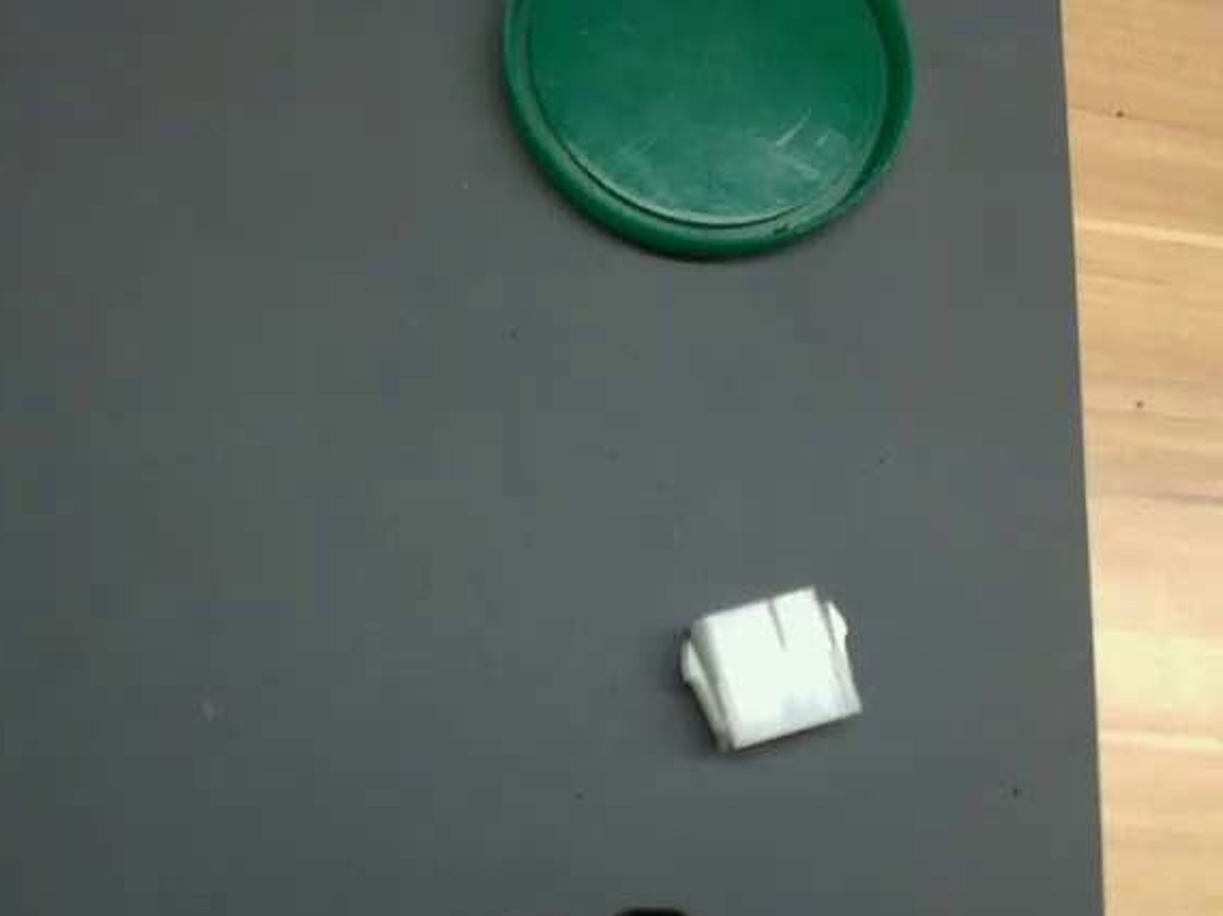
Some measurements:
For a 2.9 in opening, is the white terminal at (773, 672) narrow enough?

Yes

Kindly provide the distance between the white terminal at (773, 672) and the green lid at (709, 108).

I get 4.8 in.

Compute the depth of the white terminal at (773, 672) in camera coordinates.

Its depth is about 9.4 in.

